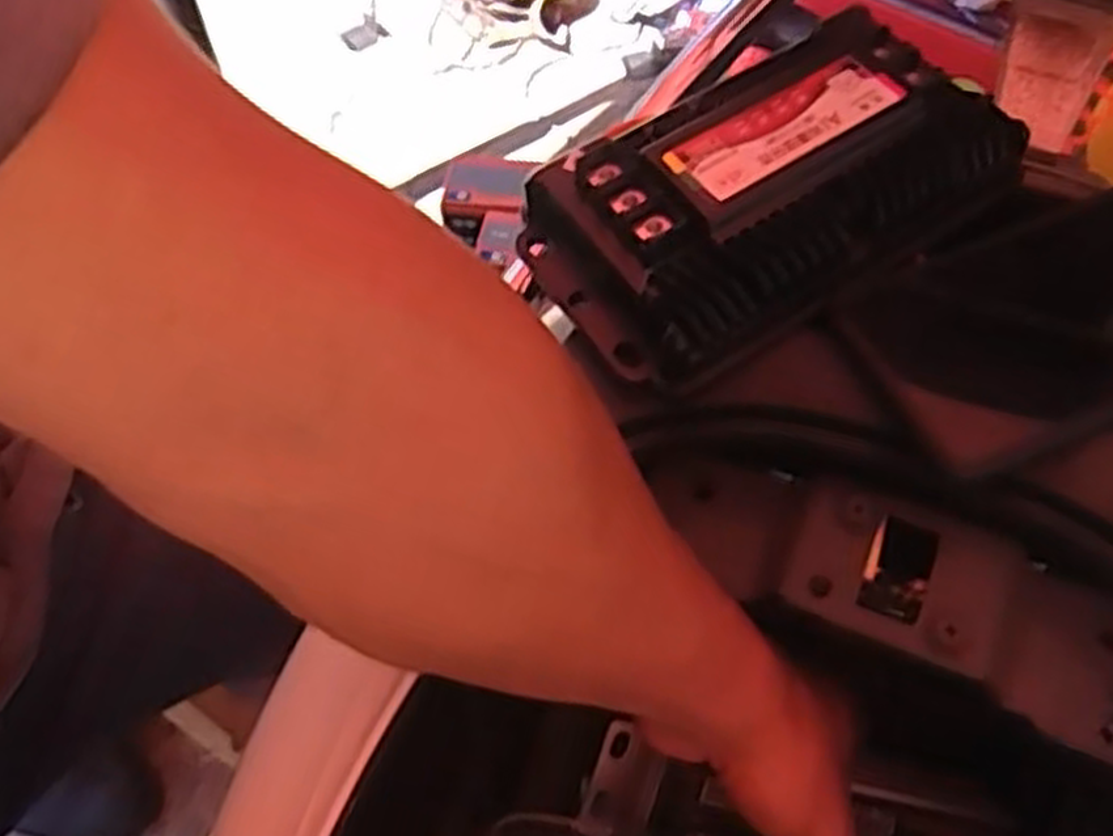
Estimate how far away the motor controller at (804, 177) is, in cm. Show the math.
Endpoints: (587, 336), (987, 96)
Actual size ≈ 16.0 cm
Apparent size = √((987 − 587)² + (336 − 96)²) = 466 px
Focal length ≈ 1040 px
Distance from the camera = focal length × actual size / apparent size = 1040 × 16.0 / 466 = 35.7 cm
